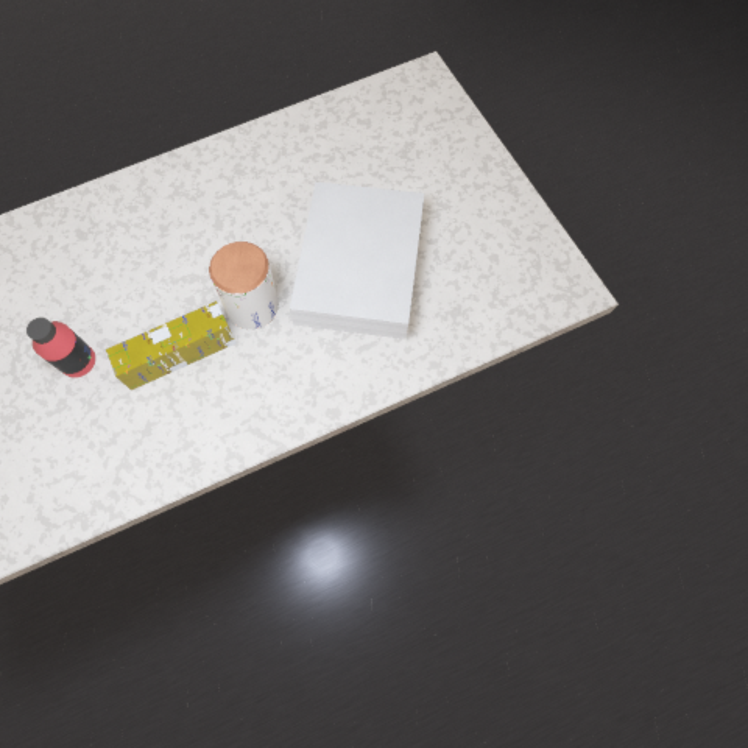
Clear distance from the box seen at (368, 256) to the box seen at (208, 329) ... 8.1 centimeters
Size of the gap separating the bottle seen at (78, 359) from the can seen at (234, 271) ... 18.8 centimeters
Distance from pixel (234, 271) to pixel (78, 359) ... 23.9 centimeters
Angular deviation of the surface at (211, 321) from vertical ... 90 degrees
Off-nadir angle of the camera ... 21 degrees
